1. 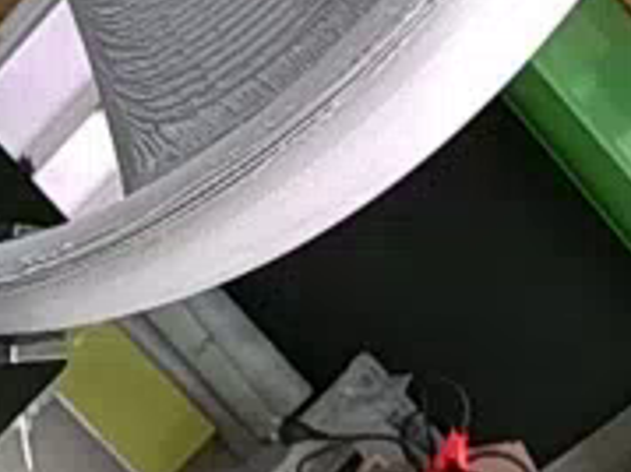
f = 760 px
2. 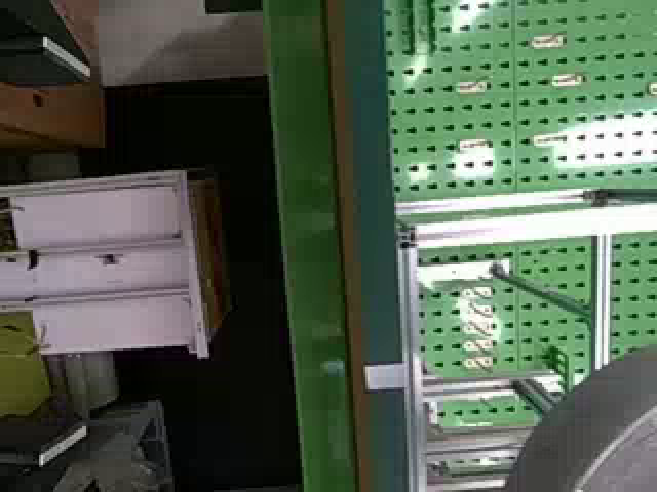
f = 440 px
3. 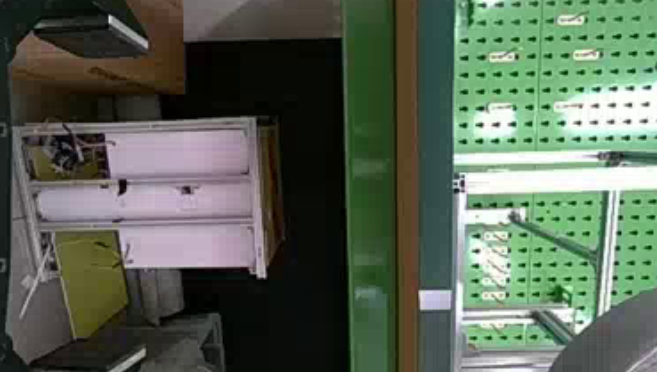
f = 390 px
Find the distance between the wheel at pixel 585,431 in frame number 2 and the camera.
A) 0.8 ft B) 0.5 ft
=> A
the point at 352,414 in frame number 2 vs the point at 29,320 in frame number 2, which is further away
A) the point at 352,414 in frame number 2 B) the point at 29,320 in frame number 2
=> B
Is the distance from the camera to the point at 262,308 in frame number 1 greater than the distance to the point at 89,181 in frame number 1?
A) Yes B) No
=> A
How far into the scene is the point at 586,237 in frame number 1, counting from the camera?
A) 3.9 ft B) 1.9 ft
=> A
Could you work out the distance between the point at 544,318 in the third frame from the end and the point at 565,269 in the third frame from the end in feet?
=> 0.3 ft.
